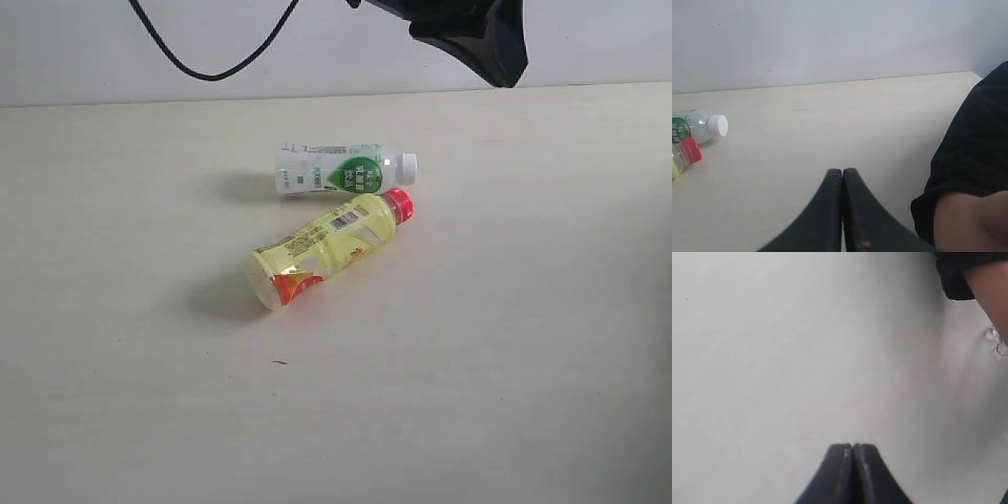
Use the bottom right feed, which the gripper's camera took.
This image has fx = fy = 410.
(1) What's the straight distance from the spot at <914, 373> over to the spot at <878, 320> in millimetres? Reply in plain English.
Solution: From the spot at <914, 373> to the spot at <878, 320> it is 71 mm.
(2) Determine whether the spot at <837, 471> is positioned at a distance of less than 60 mm from the camera.
Solution: no
(3) What is the depth value of the spot at <914, 373> in millimetres? Reply in plain English.
Solution: The camera is separated from the spot at <914, 373> by 454 mm.
